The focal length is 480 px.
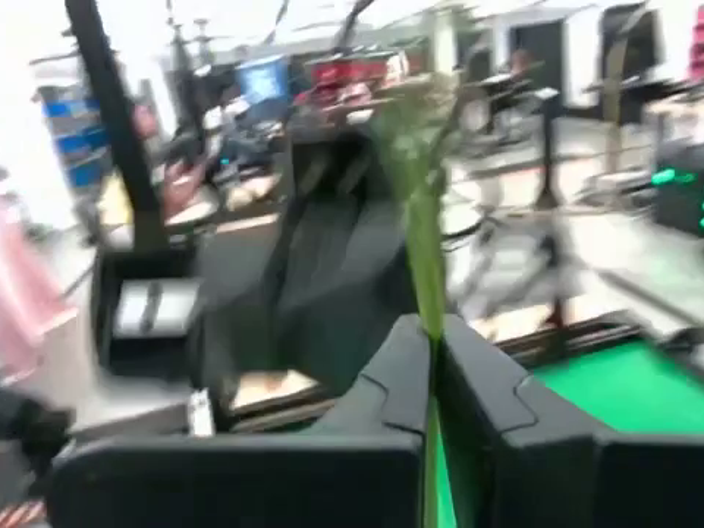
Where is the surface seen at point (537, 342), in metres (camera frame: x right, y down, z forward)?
(0.329, 0.139, 0.819)

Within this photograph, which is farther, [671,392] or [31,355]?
[31,355]

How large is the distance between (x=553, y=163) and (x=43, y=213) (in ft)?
15.418

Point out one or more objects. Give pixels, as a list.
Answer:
- thin green tulip stem (423, 251)

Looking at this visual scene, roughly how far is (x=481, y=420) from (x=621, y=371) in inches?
31.28

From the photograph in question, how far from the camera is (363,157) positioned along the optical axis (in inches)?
8.10

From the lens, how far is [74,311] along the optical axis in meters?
3.481

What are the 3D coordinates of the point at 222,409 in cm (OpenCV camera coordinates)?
(-19.4, 21.9, 72.6)

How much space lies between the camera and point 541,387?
0.224ft

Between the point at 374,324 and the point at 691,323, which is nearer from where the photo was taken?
the point at 374,324

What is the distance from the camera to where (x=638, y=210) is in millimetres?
3583

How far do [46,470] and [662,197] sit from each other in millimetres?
3810

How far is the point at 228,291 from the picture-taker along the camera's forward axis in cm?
17.6

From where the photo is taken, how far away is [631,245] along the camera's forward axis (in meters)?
3.054

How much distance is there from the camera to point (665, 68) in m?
3.484

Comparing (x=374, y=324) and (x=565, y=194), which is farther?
(x=565, y=194)

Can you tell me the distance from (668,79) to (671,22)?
40.9cm

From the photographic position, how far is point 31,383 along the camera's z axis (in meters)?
2.680
